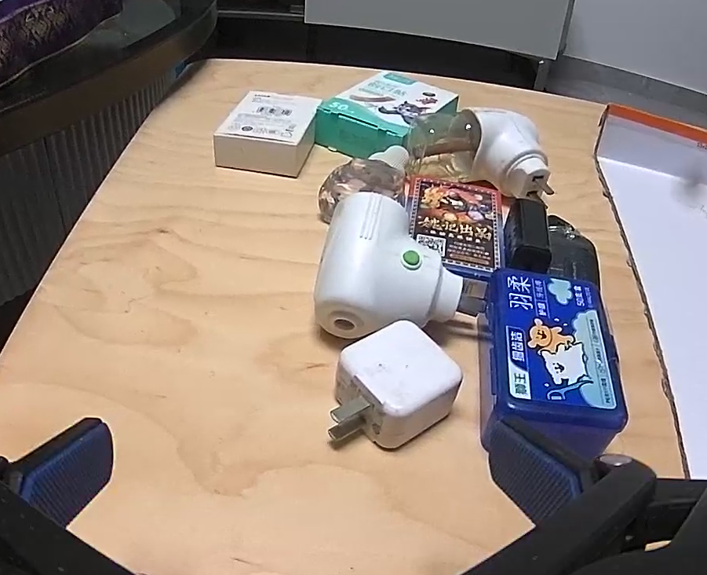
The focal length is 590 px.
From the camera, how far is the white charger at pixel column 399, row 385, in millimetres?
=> About 226mm from the camera.
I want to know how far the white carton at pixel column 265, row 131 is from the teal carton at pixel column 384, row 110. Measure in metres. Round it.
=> About 0.09m, straight-line.
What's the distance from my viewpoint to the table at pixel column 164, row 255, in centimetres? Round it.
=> The camera is 31cm from the table at pixel column 164, row 255.
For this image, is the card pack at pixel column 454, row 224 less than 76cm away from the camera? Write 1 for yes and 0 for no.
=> 1
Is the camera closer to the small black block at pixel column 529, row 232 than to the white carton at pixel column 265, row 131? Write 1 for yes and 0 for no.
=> 1
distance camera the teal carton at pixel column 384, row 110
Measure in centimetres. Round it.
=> 40cm from the camera.
